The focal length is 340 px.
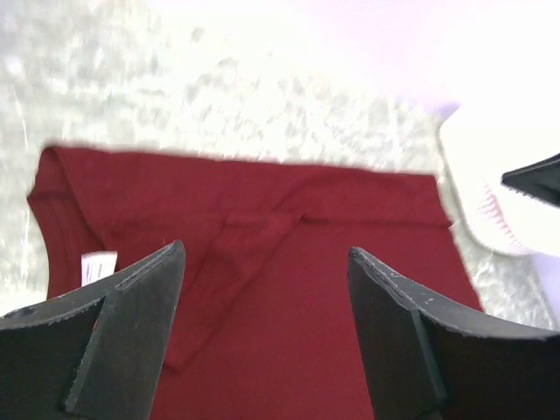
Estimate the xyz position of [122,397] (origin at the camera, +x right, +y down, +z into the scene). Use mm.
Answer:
(-43, 51, 93)

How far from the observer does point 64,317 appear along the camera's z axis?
0.07 metres

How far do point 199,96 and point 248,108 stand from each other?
0.07m

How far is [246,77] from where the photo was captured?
20.44 inches

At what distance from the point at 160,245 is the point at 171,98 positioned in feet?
0.65

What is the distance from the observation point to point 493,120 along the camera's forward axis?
786 mm

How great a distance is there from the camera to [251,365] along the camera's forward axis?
0.34 m

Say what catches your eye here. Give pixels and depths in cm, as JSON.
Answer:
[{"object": "small white label", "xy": [99, 265], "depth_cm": 30.4}]

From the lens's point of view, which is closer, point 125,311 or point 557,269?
point 125,311

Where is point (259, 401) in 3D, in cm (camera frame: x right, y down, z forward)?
(-1.9, 18.5, 33.3)

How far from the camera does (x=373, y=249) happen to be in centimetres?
50.5

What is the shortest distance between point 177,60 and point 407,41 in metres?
0.42

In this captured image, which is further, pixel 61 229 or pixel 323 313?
pixel 323 313

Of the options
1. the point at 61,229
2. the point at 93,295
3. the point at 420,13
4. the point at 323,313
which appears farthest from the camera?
the point at 420,13

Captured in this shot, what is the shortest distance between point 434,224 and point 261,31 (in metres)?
0.45

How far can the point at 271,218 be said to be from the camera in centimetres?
42.6

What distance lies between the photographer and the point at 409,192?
607mm

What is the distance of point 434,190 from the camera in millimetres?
646
